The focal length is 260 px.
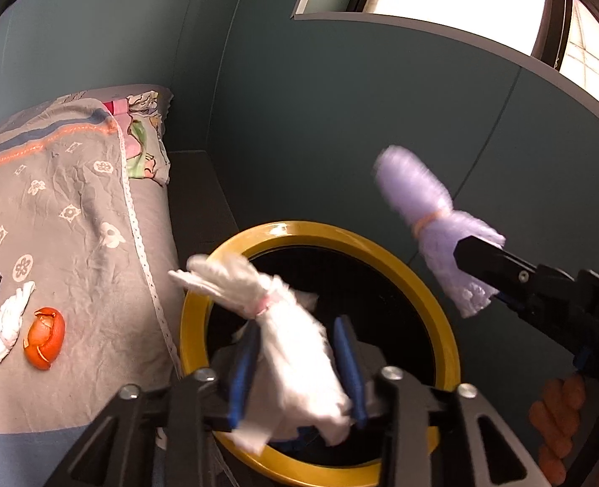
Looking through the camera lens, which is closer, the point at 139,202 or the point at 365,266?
the point at 365,266

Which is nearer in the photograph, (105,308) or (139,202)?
(105,308)

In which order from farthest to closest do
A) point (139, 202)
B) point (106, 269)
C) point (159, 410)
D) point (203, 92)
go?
point (203, 92)
point (139, 202)
point (106, 269)
point (159, 410)

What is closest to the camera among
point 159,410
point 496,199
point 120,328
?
point 159,410

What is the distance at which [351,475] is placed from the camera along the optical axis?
0.382ft

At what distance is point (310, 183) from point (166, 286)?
0.428 metres

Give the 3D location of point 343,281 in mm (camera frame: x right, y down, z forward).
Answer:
(57, 48, 326)

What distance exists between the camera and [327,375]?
8.9cm

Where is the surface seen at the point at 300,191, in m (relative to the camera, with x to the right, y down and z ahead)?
(0.002, -0.133, 0.652)

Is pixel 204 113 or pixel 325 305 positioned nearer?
pixel 325 305

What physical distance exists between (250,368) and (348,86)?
535mm

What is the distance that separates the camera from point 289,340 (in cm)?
10.0

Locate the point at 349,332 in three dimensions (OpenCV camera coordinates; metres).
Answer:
(0.020, 0.036, 0.099)

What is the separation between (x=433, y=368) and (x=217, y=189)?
1265mm

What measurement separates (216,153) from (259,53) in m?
0.675

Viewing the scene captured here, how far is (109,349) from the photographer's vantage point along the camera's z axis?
0.592ft

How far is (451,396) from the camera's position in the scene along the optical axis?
6.4cm

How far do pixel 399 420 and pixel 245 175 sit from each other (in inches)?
39.30

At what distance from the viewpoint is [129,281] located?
24.1cm

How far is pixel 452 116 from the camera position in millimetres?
288

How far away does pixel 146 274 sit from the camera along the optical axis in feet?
0.876

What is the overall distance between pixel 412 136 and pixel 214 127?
130.7cm

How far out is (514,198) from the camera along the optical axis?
0.234 meters
